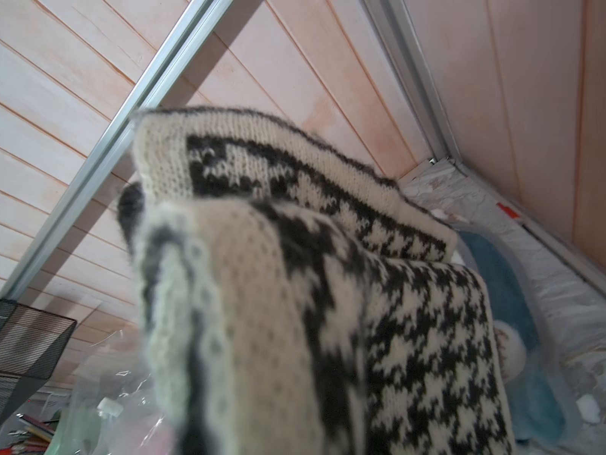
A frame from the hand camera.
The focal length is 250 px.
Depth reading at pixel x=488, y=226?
34.5 centimeters

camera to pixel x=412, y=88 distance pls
34.6 centimeters

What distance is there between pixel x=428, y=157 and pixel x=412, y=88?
12.8 centimeters

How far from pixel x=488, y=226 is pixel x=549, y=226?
5.7 centimeters

